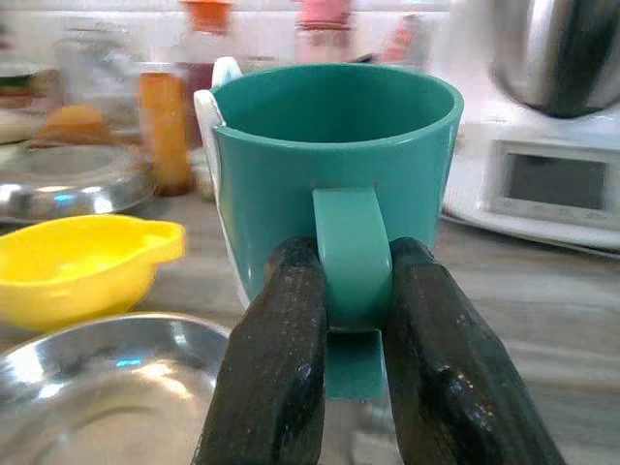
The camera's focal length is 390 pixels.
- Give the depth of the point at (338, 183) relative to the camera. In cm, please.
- I'd estimate 9.3 centimetres.
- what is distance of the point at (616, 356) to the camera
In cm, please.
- Roughly 25.2 centimetres.
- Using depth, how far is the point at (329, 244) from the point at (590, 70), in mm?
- My estimate is 400 millimetres.
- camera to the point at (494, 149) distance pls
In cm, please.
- 42.7 centimetres or so.
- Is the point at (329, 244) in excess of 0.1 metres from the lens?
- No
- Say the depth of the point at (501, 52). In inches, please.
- I'd say 18.5 inches.
